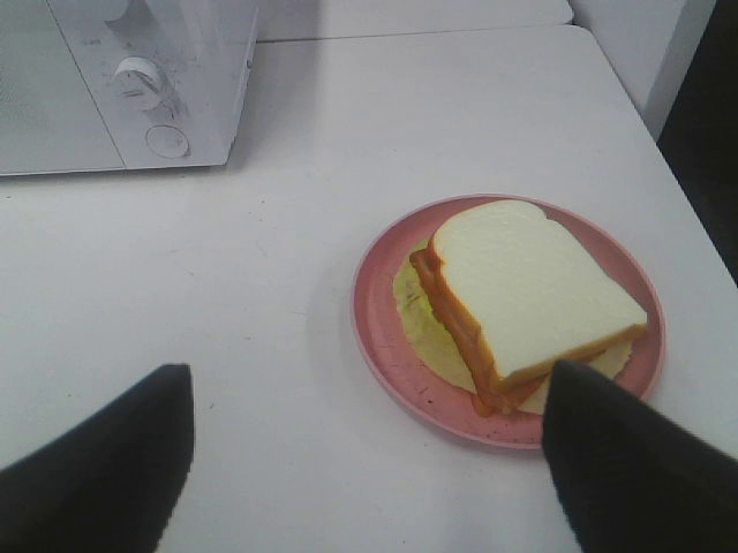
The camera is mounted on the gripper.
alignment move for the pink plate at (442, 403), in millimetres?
right: 52 mm, down: 150 mm

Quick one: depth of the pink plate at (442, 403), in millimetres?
about 370 mm

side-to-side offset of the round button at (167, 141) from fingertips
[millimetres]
left: 165 mm

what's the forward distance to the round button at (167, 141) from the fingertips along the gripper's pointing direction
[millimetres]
about 406 mm

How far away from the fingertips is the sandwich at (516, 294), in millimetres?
about 269 mm

